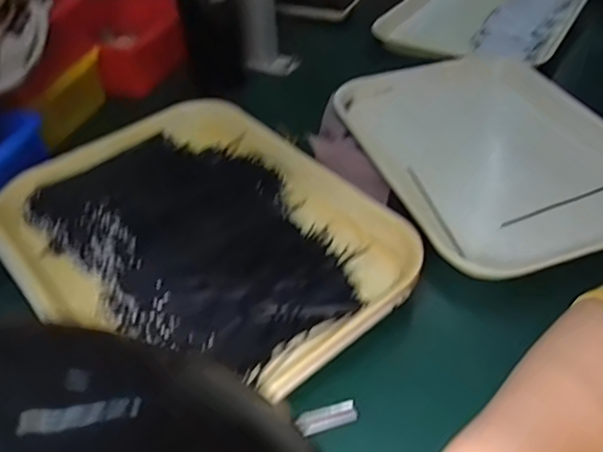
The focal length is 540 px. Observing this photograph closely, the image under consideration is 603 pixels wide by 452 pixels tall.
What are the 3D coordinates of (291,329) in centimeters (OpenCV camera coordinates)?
(-0.6, 6.7, 35.4)

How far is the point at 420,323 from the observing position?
38.9 cm

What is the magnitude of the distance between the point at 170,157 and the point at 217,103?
0.07 metres

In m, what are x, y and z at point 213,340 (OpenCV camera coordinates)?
(-0.055, 0.073, 0.346)

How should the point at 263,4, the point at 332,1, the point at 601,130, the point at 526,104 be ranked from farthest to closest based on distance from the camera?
the point at 332,1 → the point at 263,4 → the point at 526,104 → the point at 601,130

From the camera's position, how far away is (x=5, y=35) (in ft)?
1.50

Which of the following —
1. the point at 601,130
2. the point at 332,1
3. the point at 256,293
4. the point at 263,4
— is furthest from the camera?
the point at 332,1

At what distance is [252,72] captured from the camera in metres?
0.65

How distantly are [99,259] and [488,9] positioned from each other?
27.33 inches

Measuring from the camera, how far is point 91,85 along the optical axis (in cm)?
60.8

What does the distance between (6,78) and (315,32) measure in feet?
1.38

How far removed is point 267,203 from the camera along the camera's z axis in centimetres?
42.0

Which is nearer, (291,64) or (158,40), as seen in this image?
(158,40)

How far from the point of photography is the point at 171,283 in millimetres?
375

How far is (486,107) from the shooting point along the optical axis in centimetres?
59.3

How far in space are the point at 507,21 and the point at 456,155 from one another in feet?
0.76

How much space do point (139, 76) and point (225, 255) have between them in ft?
0.99

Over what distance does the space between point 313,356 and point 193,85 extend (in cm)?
39.0

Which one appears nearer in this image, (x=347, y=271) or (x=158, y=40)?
(x=347, y=271)

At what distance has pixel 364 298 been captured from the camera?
1.248 feet

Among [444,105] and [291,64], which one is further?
[291,64]

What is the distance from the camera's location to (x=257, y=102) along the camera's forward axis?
64.9 cm

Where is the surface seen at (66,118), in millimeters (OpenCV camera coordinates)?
(-250, -114, 604)
